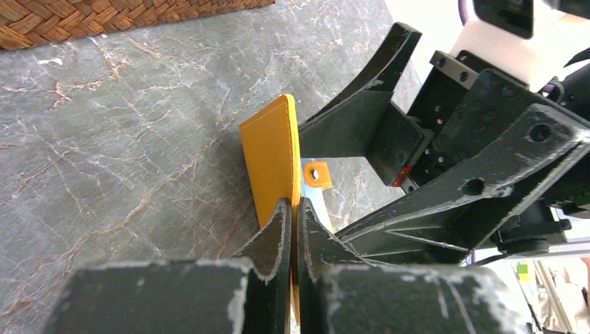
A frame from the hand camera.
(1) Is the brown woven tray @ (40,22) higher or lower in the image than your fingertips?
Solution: higher
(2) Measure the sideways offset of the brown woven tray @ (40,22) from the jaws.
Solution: left: 111 millimeters
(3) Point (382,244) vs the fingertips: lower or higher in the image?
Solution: lower
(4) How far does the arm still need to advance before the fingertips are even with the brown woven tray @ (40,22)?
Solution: 52 millimeters
